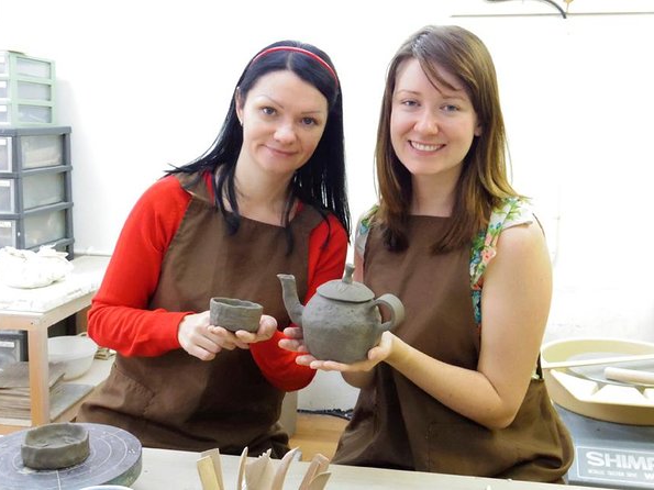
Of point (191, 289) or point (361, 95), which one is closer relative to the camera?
point (191, 289)

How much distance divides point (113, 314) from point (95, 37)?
2286mm

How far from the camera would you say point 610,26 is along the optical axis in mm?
2876

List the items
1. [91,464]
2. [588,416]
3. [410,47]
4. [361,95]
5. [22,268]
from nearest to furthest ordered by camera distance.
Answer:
[91,464] < [410,47] < [588,416] < [22,268] < [361,95]

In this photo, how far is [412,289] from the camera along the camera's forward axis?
59.4 inches

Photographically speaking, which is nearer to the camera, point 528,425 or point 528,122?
point 528,425

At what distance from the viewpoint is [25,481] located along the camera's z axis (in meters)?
1.02

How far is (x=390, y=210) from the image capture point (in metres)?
1.58

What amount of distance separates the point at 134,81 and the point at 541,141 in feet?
6.71

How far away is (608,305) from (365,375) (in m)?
1.94

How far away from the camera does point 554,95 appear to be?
2.97 m

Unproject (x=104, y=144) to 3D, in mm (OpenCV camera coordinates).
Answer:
(-1163, -527, 3430)

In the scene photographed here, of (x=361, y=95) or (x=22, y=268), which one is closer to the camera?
(x=22, y=268)

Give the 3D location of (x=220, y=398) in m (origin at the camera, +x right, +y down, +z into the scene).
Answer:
(-0.26, 0.38, 1.61)

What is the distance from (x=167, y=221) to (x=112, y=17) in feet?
7.02

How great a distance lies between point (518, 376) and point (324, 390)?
2.03 metres

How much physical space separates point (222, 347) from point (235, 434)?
0.33m

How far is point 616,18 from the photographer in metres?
2.87

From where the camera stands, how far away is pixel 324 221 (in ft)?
5.55

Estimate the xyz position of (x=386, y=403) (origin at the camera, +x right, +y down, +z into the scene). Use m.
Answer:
(0.14, 0.38, 1.57)

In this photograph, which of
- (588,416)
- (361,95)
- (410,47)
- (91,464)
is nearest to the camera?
(91,464)

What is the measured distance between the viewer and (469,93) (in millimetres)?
1418

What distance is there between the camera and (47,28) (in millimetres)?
3387
